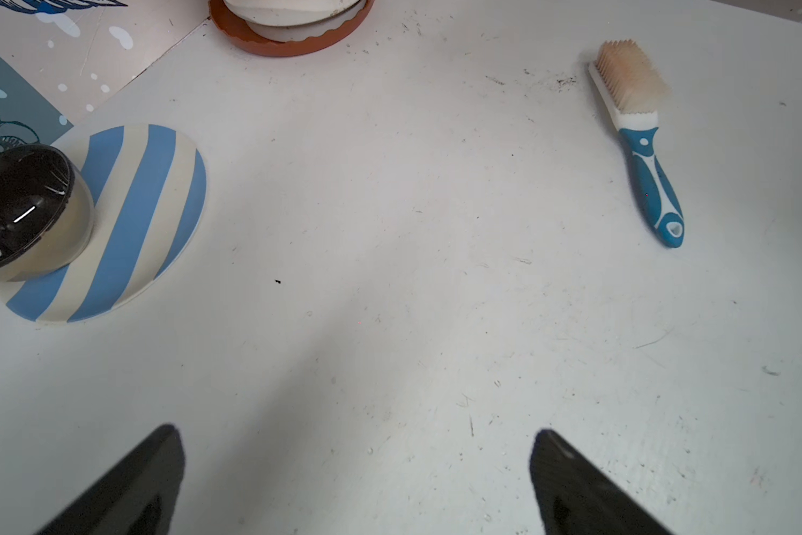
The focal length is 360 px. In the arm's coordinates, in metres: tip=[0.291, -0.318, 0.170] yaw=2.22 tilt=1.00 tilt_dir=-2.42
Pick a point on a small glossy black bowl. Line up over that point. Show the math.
Small glossy black bowl: pixel (13, 221)
Spot straight below the gripper: (385, 455)
Error right in the image ≈ -0.314 m
Error up in the image ≈ 0.165 m
Image right, in the arm's axes = (cos(yaw), sin(yaw)) = (cos(2.22), sin(2.22)) = (-0.605, 0.797)
Image up, in the arm's axes = (-sin(yaw), cos(yaw)) = (-0.797, -0.605)
Move = error right × image right + error up × image up = -0.314 × (-0.605, 0.797) + 0.165 × (-0.797, -0.605) = (0.058, -0.350) m
Target = tip + move = (0.291, -0.318) + (0.058, -0.350) = (0.349, -0.668) m
Distance to move = √(0.058² + (-0.350)²) = 0.355 m
Lined up already (within 0.02 m)? 0.355 ≥ 0.02, so no
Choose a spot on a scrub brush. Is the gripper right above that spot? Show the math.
Scrub brush: pixel (628, 80)
Spot straight below the gripper: (385, 455)
Error right in the image ≈ 0.222 m
Error up in the image ≈ 0.262 m
Image right, in the arm's axes = (cos(yaw), sin(yaw)) = (cos(2.22), sin(2.22)) = (-0.605, 0.797)
Image up, in the arm's axes = (-sin(yaw), cos(yaw)) = (-0.797, -0.605)
Move = error right × image right + error up × image up = 0.222 × (-0.605, 0.797) + 0.262 × (-0.797, -0.605) = (-0.343, 0.018) m
Target = tip + move = (0.291, -0.318) + (-0.343, 0.018) = (-0.052, -0.300) m
Distance to move = √((-0.343)² + 0.018²) = 0.343 m
Lined up (within 0.02 m)? 0.343 ≥ 0.02, so no
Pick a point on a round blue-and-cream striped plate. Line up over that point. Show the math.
Round blue-and-cream striped plate: pixel (141, 166)
Spot straight below the gripper: (385, 455)
Error right in the image ≈ -0.237 m
Error up in the image ≈ 0.240 m
Image right, in the arm's axes = (cos(yaw), sin(yaw)) = (cos(2.22), sin(2.22)) = (-0.605, 0.797)
Image up, in the arm's axes = (-sin(yaw), cos(yaw)) = (-0.797, -0.605)
Move = error right × image right + error up × image up = -0.237 × (-0.605, 0.797) + 0.240 × (-0.797, -0.605) = (-0.048, -0.334) m
Target = tip + move = (0.291, -0.318) + (-0.048, -0.334) = (0.243, -0.652) m
Distance to move = √((-0.048)² + (-0.334)²) = 0.337 m
Lined up already (within 0.02 m)? 0.337 ≥ 0.02, so no
